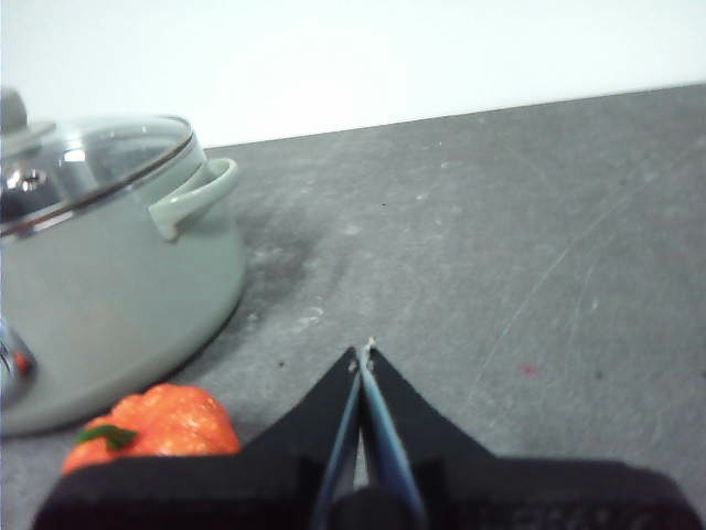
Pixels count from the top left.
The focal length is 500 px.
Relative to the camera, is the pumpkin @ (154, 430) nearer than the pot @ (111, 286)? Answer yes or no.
yes
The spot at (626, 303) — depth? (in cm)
It's roughly 32 cm from the lens.
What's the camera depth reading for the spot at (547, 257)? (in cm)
The camera is 38 cm from the spot at (547, 257).
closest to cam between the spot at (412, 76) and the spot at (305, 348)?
The spot at (305, 348).
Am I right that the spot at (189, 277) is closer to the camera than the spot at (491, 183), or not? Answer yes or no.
yes
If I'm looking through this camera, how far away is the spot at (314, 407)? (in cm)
Maybe 9 cm.
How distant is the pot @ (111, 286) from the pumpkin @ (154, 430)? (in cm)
Best guess: 10 cm.
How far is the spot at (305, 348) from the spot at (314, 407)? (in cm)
I get 26 cm.
